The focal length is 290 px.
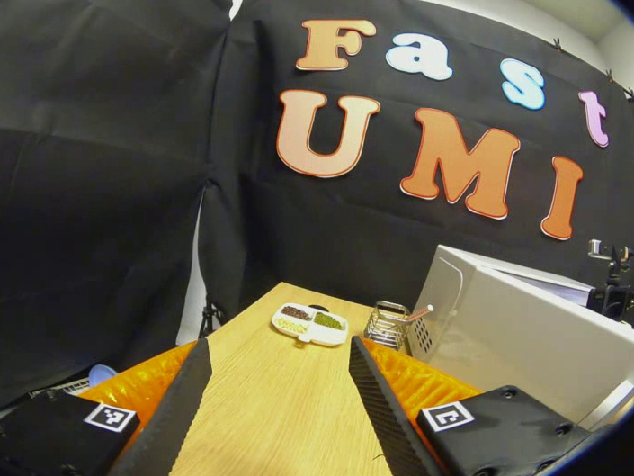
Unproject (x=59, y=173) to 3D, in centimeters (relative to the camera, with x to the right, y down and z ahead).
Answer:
(-52.9, -14.8, 40.6)

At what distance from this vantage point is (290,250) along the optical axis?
0.976m

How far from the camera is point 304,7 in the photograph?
0.839 meters

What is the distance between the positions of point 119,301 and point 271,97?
941 mm

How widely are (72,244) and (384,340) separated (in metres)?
0.732

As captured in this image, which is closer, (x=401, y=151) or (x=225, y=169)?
(x=401, y=151)

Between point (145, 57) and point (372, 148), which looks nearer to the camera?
point (145, 57)

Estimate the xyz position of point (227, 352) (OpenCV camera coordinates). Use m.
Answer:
(-0.139, 0.216, 0.424)

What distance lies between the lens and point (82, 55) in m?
0.342

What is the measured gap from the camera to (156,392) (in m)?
0.085

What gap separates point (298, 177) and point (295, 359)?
0.657m

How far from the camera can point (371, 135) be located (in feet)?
2.760

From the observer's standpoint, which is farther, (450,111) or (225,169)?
(225,169)

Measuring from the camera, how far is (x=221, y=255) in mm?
1065

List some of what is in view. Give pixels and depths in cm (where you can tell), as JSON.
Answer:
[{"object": "white microwave", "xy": [510, 334]}, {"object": "wire basket", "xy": [386, 326]}, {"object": "white divided dish", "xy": [310, 324], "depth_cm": 59.3}]

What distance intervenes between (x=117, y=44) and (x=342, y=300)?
1.036 metres

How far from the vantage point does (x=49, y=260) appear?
1.395 ft

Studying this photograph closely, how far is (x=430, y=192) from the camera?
0.822 metres
